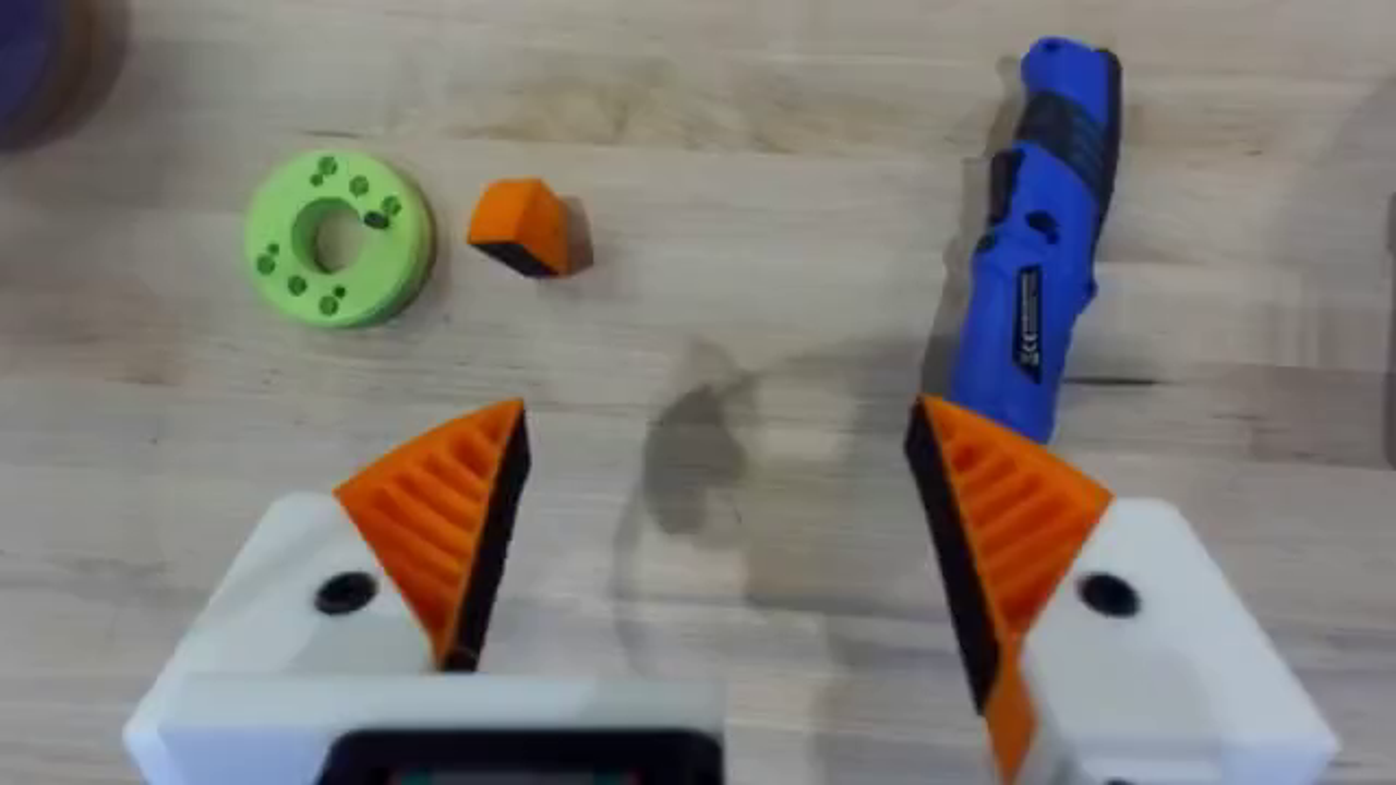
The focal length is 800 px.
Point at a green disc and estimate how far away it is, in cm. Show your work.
Position in the image: (332, 182)
Edge pixels: (245, 238), (430, 238)
Apparent size = 430 - 245 = 185 px
Physical size: about 9.0 cm
Distance = focal length * physical size / apparent size = 800 * 9.0 / 185 = 38.9 cm
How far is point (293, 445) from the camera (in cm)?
40.8
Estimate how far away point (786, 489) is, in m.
0.392
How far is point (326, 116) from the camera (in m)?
0.413
